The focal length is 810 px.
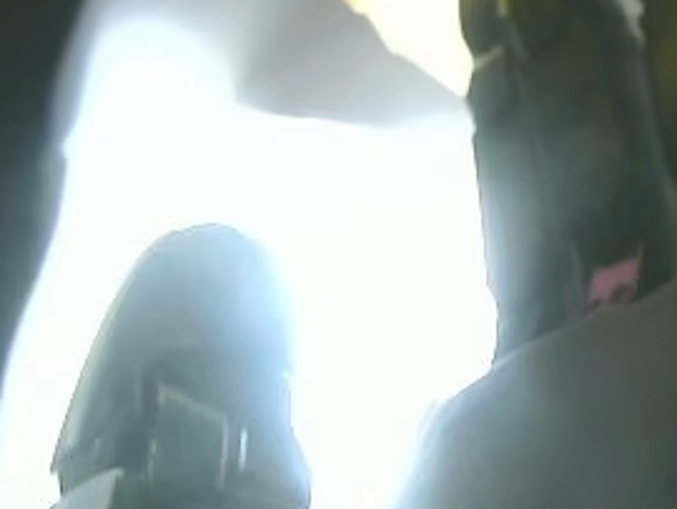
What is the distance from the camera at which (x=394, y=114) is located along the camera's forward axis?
480 millimetres

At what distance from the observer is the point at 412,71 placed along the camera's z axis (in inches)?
18.64

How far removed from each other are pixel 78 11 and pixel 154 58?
0.211ft

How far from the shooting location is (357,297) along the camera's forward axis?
496mm

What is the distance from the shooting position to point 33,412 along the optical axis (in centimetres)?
55.9

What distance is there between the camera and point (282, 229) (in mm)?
512

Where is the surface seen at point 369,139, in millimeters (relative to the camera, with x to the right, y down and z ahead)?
(17, -67, 487)

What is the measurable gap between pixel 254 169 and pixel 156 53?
98 mm

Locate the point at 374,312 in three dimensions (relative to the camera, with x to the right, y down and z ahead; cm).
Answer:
(2.2, 3.3, 49.3)

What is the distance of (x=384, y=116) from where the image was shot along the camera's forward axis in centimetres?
48.2

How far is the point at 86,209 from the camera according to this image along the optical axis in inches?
21.86

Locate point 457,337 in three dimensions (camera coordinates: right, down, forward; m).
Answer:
(0.068, 0.048, 0.479)

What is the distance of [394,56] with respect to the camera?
0.477 meters

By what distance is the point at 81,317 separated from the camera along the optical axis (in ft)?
1.811
